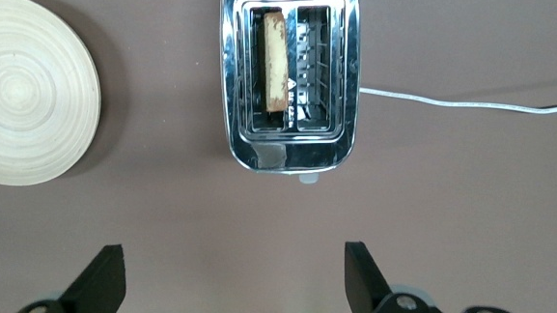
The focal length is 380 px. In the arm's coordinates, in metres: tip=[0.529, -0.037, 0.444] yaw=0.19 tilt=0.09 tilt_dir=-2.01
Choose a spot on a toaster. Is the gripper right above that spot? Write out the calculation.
Toaster: pixel (290, 61)
Spot straight below the gripper: (261, 118)
Gap right in the image ≈ 0.033 m
Gap up in the image ≈ 0.068 m
Image right, in the arm's axes = (cos(yaw), sin(yaw)) = (cos(0.19), sin(0.19)) = (0.982, 0.189)
Image up, in the arm's axes = (-sin(yaw), cos(yaw)) = (-0.189, 0.982)
Move = gap right × image right + gap up × image up = 0.033 × (0.982, 0.189) + 0.068 × (-0.189, 0.982) = (0.020, 0.073) m
New position = tip + move = (0.529, -0.037) + (0.020, 0.073) = (0.549, 0.036) m
Length of the move = √(0.020² + 0.073²) = 0.076 m
Lined up (within 0.02 m)? 0.076 ≥ 0.02, so no
